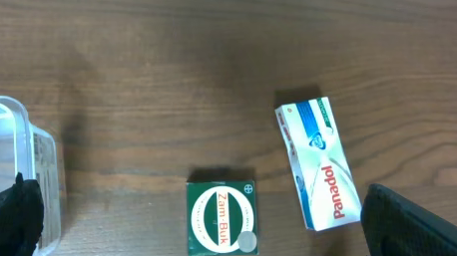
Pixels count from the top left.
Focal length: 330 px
the green Zam-Buk box at (221,200) offset from gripper (L/R) - right 1.6 centimeters
the green Zam-Buk box at (221,200) forward separation from the fingertips along the gripper's axis - 15.1 centimeters
